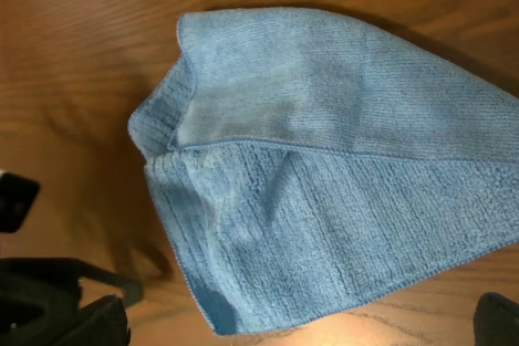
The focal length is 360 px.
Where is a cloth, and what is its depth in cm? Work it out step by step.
Location: (351, 168)
Endpoints: (342, 16), (433, 274)
Span in the image = √((433 − 342)² + (274 − 16)²) = 274 px
Real span ≈ 16.4 cm
Distance = focal length × real span / span in the image = 360 × 16.4 / 274 = 21.5 cm
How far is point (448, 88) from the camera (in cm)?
18.9
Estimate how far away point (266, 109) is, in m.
0.234
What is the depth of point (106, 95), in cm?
34.8
